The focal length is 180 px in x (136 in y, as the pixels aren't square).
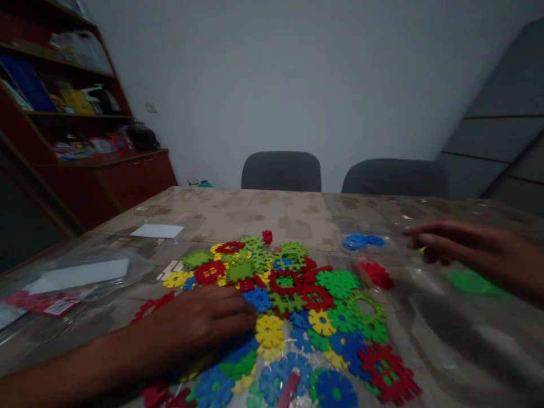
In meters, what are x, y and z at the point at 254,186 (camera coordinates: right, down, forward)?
(-0.086, -0.117, 0.863)

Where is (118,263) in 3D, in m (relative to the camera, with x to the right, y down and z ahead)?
(-0.298, 0.153, 0.339)

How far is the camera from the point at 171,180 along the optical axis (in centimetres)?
168.9

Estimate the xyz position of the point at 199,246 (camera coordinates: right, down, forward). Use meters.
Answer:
(-0.167, 0.129, 0.408)

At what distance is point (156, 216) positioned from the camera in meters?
0.523

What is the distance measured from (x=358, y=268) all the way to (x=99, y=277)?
0.472 m

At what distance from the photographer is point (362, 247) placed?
16.12 inches

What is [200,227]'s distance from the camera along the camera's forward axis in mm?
481

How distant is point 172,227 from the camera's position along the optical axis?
1.555 ft

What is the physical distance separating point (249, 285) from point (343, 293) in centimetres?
15.1

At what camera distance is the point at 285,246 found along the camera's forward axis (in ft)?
1.254

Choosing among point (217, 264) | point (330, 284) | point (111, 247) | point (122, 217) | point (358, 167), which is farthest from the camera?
point (358, 167)

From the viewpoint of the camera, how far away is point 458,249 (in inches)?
7.60

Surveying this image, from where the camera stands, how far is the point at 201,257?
0.366m

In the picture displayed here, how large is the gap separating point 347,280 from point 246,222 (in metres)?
0.297

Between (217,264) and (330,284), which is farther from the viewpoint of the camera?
(217,264)

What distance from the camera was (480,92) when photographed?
1.296 m

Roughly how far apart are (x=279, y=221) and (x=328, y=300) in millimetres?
280

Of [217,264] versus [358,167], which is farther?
[358,167]

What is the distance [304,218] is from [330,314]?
0.317 metres

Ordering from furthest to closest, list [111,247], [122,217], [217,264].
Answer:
[122,217] → [111,247] → [217,264]

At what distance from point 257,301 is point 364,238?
0.314 metres

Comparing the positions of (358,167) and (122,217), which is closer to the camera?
(122,217)
